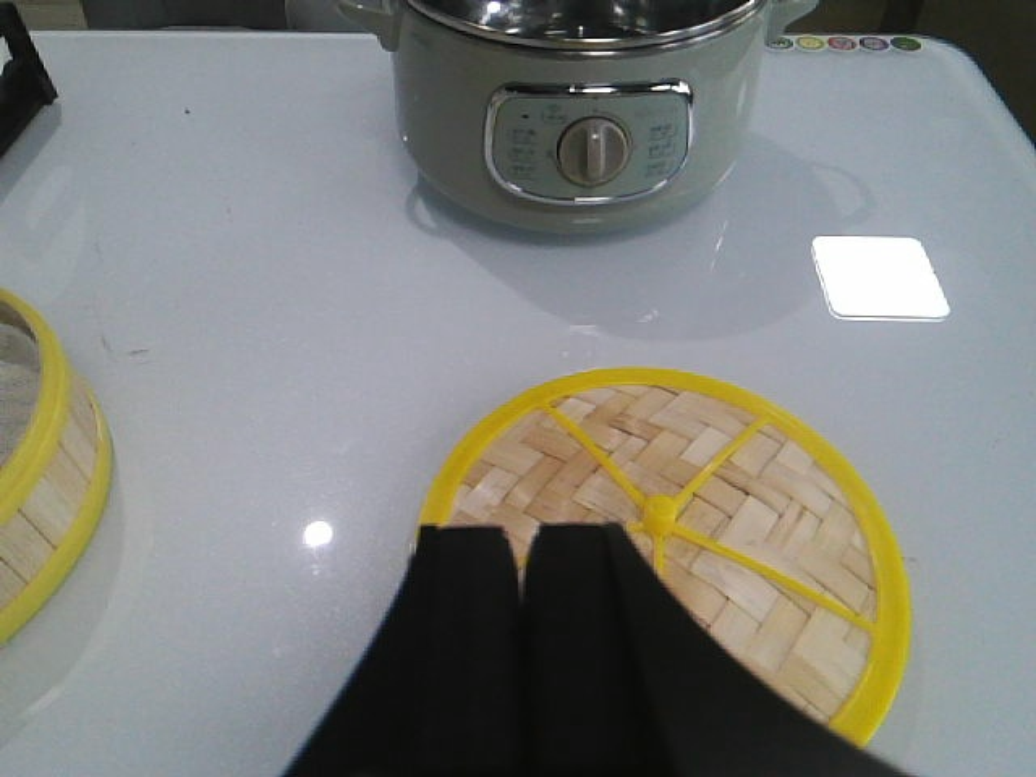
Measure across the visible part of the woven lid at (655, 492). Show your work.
Real span: about 20.8 cm
Endpoints: (496, 411), (907, 620)
Span in pixels = sqrt((907 - 496)^2 + (620 - 411)^2) = 461 px
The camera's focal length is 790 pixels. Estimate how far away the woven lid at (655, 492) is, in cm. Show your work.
Depth = focal length * real span / span in pixels = 790 * 20.8 / 461 = 35.6 cm
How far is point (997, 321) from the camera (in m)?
0.484
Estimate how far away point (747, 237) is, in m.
0.538
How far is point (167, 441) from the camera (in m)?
0.426
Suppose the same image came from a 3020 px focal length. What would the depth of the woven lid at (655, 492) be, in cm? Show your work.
Depth = focal length * real span / span in pixels = 3020 * 20.8 / 461 = 136.3 cm
